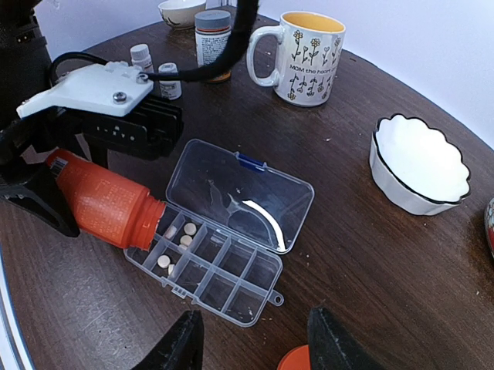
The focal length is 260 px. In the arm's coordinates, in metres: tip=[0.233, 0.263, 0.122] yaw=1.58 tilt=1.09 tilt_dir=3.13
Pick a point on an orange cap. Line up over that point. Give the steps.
Orange cap: pixel (297, 358)
Going straight down, the gripper lands at: (249, 342)
Offset right in the picture: about 0.038 m
Offset up in the picture: about -0.015 m
Picture right, in the arm's axes = (cos(yaw), sin(yaw)) = (cos(1.58), sin(1.58)) = (-0.009, 1.000)
Picture up, in the arm's axes = (-sin(yaw), cos(yaw)) = (-1.000, -0.009)
Move = offset right * picture right + offset up * picture up = 0.038 * (-0.009, 1.000) + (-0.015) * (-1.000, -0.009) = (0.015, 0.038) m
Target = tip + move = (0.233, 0.263) + (0.015, 0.038) = (0.248, 0.301) m
Length of the move = sqrt(0.015^2 + 0.038^2) = 0.041 m
Already lined up (within 0.02 m)? 0.041 >= 0.02, so no
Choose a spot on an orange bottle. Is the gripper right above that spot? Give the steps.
Orange bottle: pixel (113, 208)
Going straight down, the gripper lands at: (249, 342)
Offset right in the picture: about -0.096 m
Offset up in the picture: about 0.076 m
Picture right, in the arm's axes = (cos(yaw), sin(yaw)) = (cos(1.58), sin(1.58)) = (-0.009, 1.000)
Picture up, in the arm's axes = (-sin(yaw), cos(yaw)) = (-1.000, -0.009)
Move = offset right * picture right + offset up * picture up = -0.096 * (-0.009, 1.000) + 0.076 * (-1.000, -0.009) = (-0.075, -0.097) m
Target = tip + move = (0.233, 0.263) + (-0.075, -0.097) = (0.158, 0.166) m
Length of the move = sqrt((-0.075)^2 + (-0.097)^2) = 0.123 m
Lined up (within 0.02 m)? 0.123 >= 0.02, so no
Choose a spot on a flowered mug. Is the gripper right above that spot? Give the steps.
Flowered mug: pixel (309, 38)
Going straight down, the gripper lands at: (249, 342)
Offset right in the picture: about 0.070 m
Offset up in the picture: about 0.286 m
Picture right, in the arm's axes = (cos(yaw), sin(yaw)) = (cos(1.58), sin(1.58)) = (-0.009, 1.000)
Picture up, in the arm's axes = (-sin(yaw), cos(yaw)) = (-1.000, -0.009)
Move = offset right * picture right + offset up * picture up = 0.070 * (-0.009, 1.000) + 0.286 * (-1.000, -0.009) = (-0.287, 0.067) m
Target = tip + move = (0.233, 0.263) + (-0.287, 0.067) = (-0.054, 0.330) m
Length of the move = sqrt((-0.287)^2 + 0.067^2) = 0.295 m
Lined up (within 0.02 m)? 0.295 >= 0.02, so no
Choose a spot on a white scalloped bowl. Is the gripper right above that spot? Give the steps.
White scalloped bowl: pixel (419, 169)
Going straight down, the gripper lands at: (249, 342)
Offset right in the picture: about 0.219 m
Offset up in the picture: about 0.177 m
Picture right, in the arm's axes = (cos(yaw), sin(yaw)) = (cos(1.58), sin(1.58)) = (-0.009, 1.000)
Picture up, in the arm's axes = (-sin(yaw), cos(yaw)) = (-1.000, -0.009)
Move = offset right * picture right + offset up * picture up = 0.219 * (-0.009, 1.000) + 0.177 * (-1.000, -0.009) = (-0.179, 0.217) m
Target = tip + move = (0.233, 0.263) + (-0.179, 0.217) = (0.054, 0.480) m
Length of the move = sqrt((-0.179)^2 + 0.217^2) = 0.281 m
Lined up (within 0.02 m)? 0.281 >= 0.02, so no
